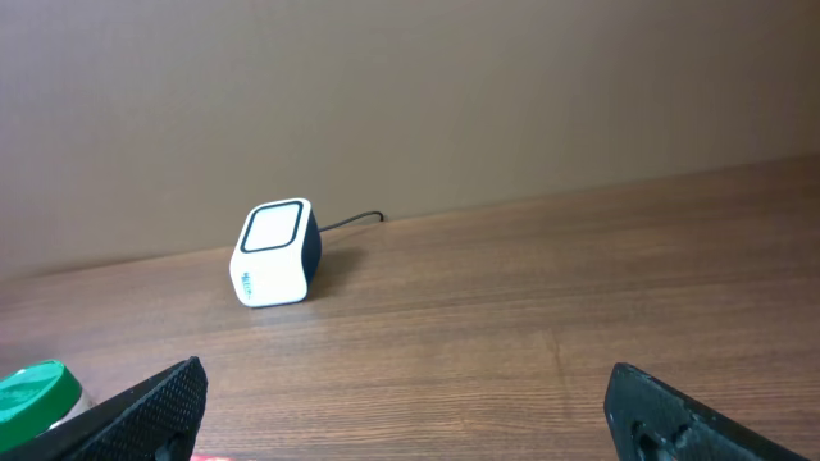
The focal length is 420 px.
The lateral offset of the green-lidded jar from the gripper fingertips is 0.254 m left.
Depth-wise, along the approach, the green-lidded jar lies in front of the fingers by 0.139 m.
